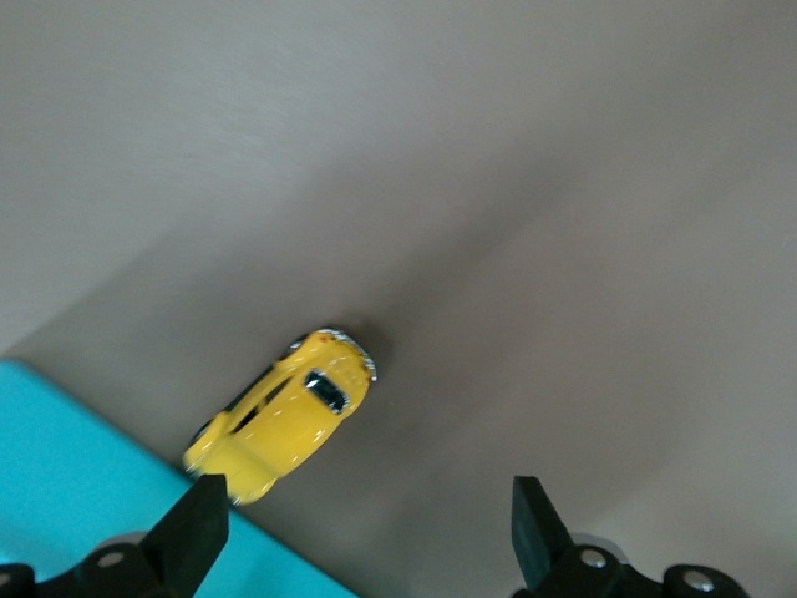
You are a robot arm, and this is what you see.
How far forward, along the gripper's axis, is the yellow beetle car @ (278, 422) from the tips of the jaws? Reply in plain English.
To be level with the yellow beetle car @ (278, 422), the gripper must still advance 2.8 inches.
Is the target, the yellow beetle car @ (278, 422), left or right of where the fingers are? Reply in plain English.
To center on the yellow beetle car @ (278, 422), the arm must translate left.
